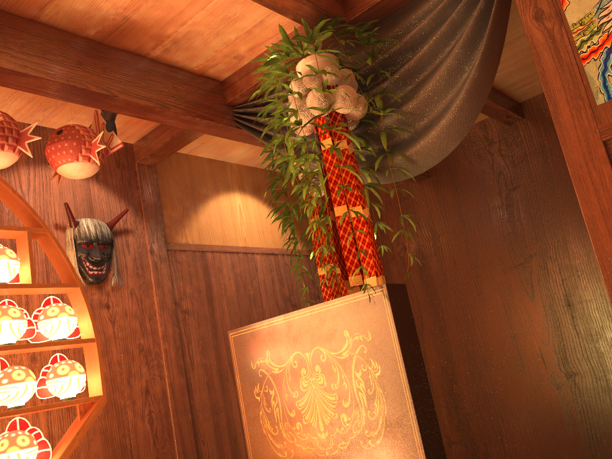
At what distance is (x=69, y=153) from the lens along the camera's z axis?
7.30ft

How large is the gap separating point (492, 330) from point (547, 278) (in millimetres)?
539

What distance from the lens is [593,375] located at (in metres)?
3.66

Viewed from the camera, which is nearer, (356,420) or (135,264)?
(356,420)

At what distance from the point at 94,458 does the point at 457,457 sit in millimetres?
2583

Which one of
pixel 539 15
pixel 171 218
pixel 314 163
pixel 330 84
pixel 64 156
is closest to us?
pixel 539 15

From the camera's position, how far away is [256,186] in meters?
4.27

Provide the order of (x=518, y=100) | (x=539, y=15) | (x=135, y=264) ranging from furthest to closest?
(x=518, y=100), (x=135, y=264), (x=539, y=15)

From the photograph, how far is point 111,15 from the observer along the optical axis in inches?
96.0

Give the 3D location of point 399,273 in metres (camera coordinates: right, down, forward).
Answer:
(0.74, 0.35, 4.66)

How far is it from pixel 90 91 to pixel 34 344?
1.02 meters

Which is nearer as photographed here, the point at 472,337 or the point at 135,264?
the point at 135,264

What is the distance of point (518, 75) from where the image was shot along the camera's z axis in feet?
12.0

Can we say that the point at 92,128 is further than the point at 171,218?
No

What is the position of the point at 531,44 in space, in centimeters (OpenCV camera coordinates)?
(77, -63, 200)

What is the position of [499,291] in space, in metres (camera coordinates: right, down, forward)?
(1.36, 0.44, 4.11)

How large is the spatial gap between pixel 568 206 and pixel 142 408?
9.43 feet

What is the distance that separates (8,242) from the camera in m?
2.87

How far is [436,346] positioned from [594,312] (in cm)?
117

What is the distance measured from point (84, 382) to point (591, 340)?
3.00 metres

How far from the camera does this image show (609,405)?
359cm

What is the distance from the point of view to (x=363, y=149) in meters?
2.47

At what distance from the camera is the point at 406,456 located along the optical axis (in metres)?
1.99
